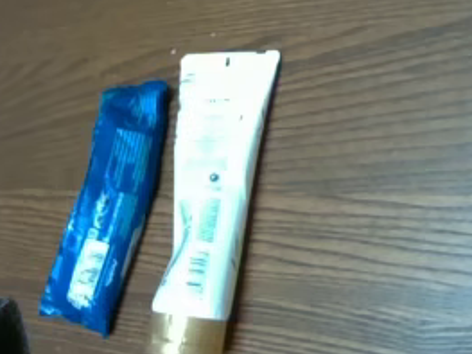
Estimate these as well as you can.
Input: After the wrist spins the camera half a turn around its viewing axis, where would the white tube be relative to the blue packet at (x=113, y=203): left or right? Answer in JSON.
Output: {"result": "left"}
Input: Viewing this photo on a small screen that starts at the top and scrolls down, which of the blue packet at (x=113, y=203) or the white tube comes into view last? Answer in JSON.
Output: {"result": "the blue packet"}
Input: Sweeping across the image from its right edge, which of the blue packet at (x=113, y=203) or the white tube would the gripper draw level with first? Answer in JSON.
Output: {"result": "the white tube"}
